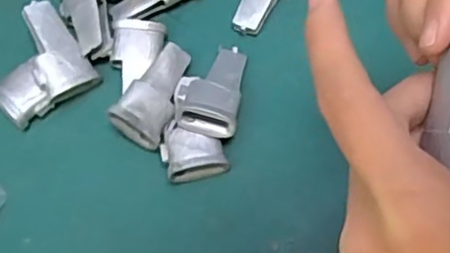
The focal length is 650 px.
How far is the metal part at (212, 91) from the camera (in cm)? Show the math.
Edges: (222, 48), (222, 141)
Actual span ≈ 5.7 cm
Span in pixels = 141 − 48 = 93 px
Depth = focal length × actual span ÷ span in pixels = 650 × 5.7 ÷ 93 = 39.8 cm
